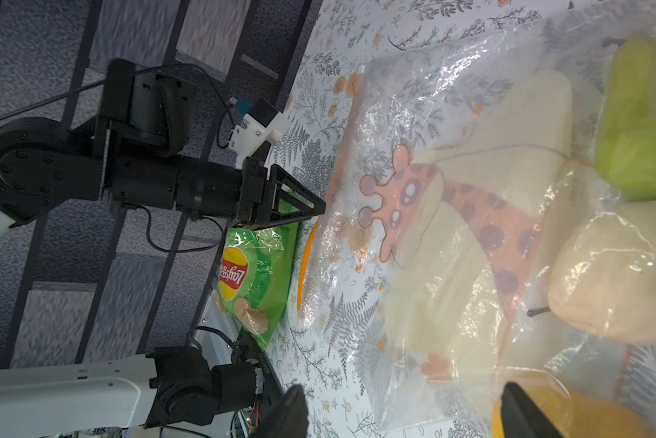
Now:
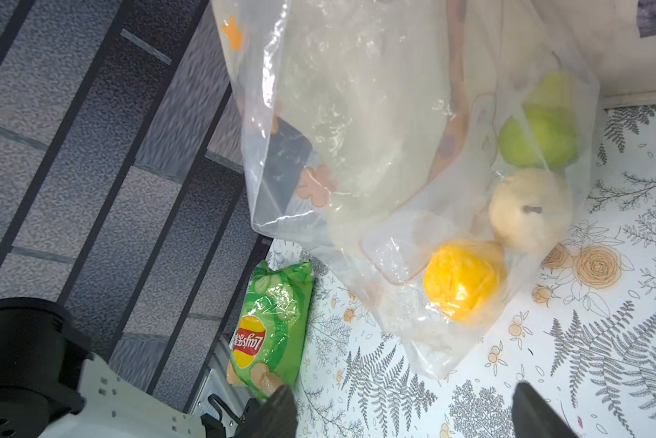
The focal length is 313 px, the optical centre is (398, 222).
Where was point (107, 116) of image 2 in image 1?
[41, 1]
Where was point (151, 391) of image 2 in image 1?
[156, 306]
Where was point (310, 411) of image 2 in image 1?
[295, 349]
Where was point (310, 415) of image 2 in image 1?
[294, 353]
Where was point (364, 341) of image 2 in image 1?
[348, 288]
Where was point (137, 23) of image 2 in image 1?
out of view
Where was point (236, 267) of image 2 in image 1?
hidden
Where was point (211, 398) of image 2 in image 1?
[201, 324]
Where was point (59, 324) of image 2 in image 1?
moved
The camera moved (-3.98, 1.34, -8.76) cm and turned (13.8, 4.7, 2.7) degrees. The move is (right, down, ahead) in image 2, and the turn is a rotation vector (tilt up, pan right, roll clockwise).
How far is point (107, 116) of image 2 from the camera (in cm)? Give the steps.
In image 1: (41, 1)
Lens distortion: small, but non-square pixels can throw off triangulation
Depth by eye ≈ 51.2 cm
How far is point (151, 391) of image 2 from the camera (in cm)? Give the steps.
In image 1: (156, 306)
Lens distortion: small, but non-square pixels can throw off triangulation
Depth by eye ≈ 63.9 cm
